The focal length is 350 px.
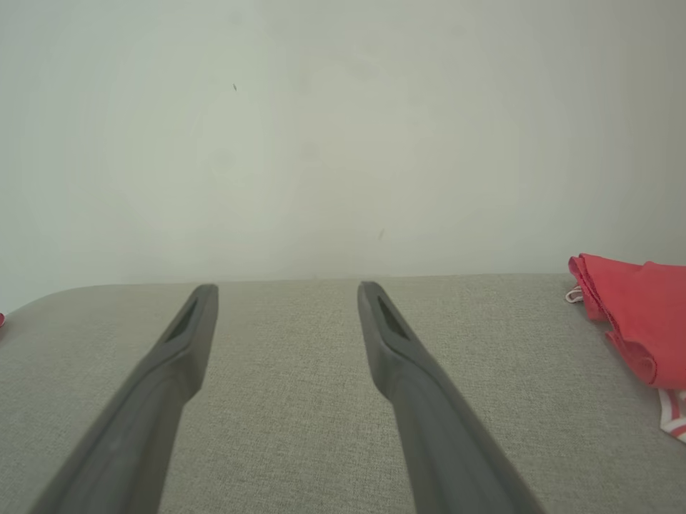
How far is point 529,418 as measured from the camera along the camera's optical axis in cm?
20.6

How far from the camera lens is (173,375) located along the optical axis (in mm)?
74

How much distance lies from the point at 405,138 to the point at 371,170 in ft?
0.198

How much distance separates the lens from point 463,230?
526 mm

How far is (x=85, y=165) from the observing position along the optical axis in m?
0.612

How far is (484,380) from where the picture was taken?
0.778 ft

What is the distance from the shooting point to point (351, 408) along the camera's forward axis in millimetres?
225

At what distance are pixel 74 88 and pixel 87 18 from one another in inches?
4.54

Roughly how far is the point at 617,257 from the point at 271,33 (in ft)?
1.804

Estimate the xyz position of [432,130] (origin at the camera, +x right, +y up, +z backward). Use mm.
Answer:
(116, 166, -486)

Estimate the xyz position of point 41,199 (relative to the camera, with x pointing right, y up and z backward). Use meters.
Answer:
(-0.635, 0.126, -0.665)

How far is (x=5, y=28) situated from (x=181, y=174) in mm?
412

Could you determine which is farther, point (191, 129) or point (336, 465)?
point (191, 129)

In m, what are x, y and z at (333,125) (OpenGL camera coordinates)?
(-0.014, 0.186, -0.507)

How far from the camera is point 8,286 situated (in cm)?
79.5

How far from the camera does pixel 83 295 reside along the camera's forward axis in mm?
497

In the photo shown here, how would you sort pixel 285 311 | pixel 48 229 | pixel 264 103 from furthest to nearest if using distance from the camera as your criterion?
pixel 48 229 → pixel 264 103 → pixel 285 311

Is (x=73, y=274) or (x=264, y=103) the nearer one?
(x=264, y=103)

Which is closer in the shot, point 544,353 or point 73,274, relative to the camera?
point 544,353

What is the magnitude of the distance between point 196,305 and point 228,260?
21.91 inches

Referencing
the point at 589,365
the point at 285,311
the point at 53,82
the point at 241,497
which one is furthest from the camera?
the point at 53,82

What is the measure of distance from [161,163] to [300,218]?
265 mm

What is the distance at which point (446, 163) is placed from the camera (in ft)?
1.632
